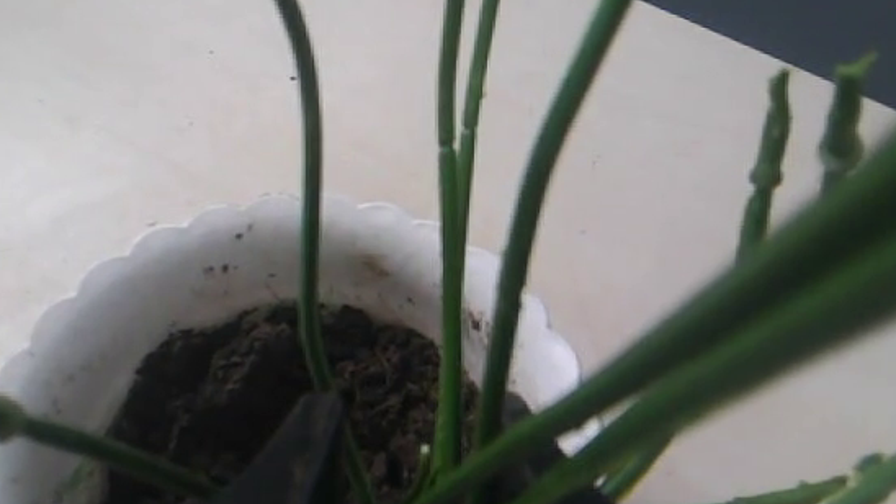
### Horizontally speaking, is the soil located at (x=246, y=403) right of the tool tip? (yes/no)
no

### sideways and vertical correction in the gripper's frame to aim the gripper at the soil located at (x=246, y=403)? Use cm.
left 4.0 centimeters, then down 3.4 centimeters

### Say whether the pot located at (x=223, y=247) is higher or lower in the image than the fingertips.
higher

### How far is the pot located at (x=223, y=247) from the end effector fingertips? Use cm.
9.3 centimeters

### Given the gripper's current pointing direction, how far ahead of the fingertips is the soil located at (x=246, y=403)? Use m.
0.068 meters

